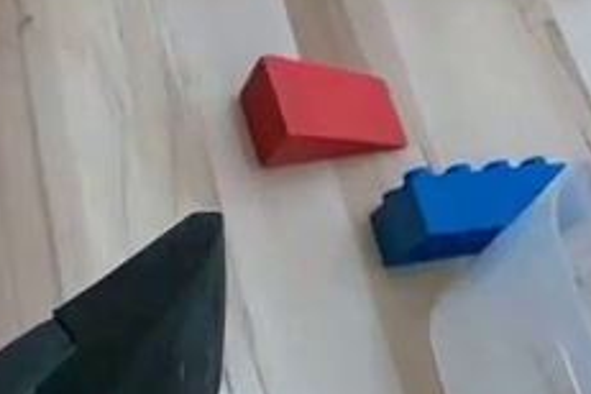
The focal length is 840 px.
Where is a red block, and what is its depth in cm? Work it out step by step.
Position in the image: (318, 108)
Opposite edges: (315, 65), (328, 156)
Size in pixels = √((328 - 315)² + (156 - 65)²) = 92 px
True size ≈ 3.2 cm
Depth = focal length × true size / size in pixels = 840 × 3.2 / 92 = 29.2 cm
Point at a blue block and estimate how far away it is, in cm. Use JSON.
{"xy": [443, 216], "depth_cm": 26.1}
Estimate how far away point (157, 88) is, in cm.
28.5
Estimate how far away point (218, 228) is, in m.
0.099
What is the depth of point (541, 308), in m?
0.214
